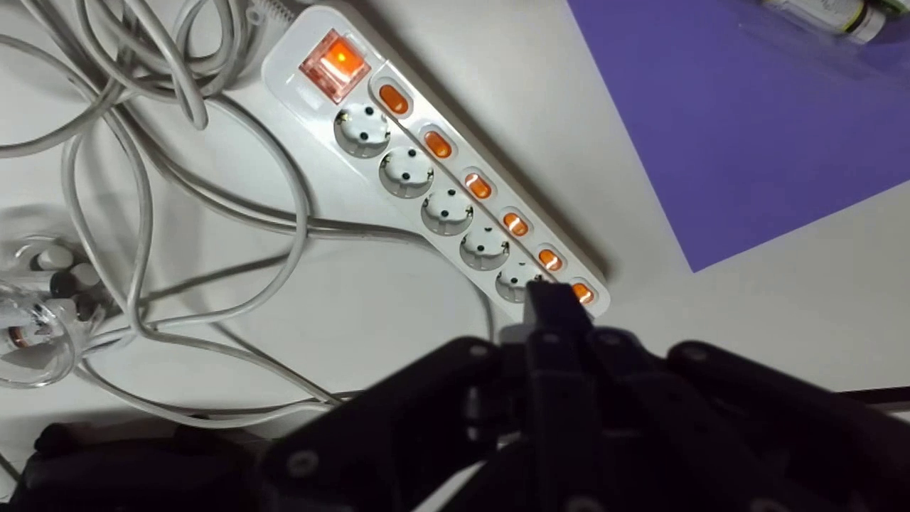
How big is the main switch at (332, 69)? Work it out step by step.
Physical span ≈ 3.5 cm
Edges: (317, 86), (354, 46)
Apparent span = √((354 − 317)² + (86 − 46)²) = 54 px
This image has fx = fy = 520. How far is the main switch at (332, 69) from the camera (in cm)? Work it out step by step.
Distance from the camera = focal length × physical span / apparent span = 520 × 3.5 / 54 = 33.7 cm
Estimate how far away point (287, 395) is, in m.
0.552
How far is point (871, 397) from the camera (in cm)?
52.3
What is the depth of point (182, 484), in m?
0.557
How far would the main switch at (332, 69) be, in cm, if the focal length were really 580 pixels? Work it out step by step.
Distance from the camera = focal length × physical span / apparent span = 580 × 3.5 / 54 = 37.6 cm
